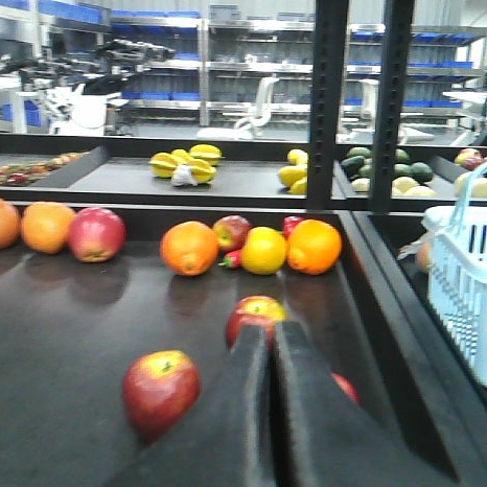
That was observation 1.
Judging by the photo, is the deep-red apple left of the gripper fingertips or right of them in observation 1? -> left
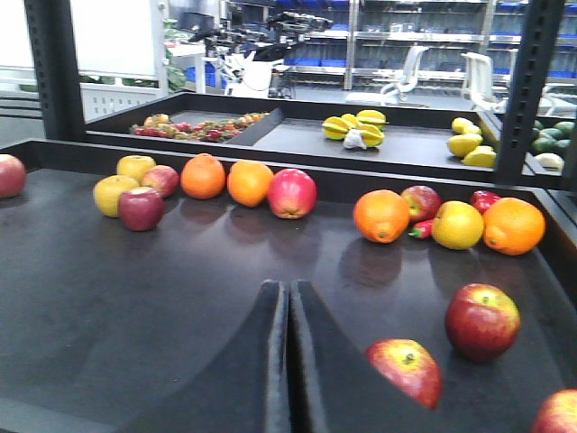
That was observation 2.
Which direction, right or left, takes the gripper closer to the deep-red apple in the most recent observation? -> right
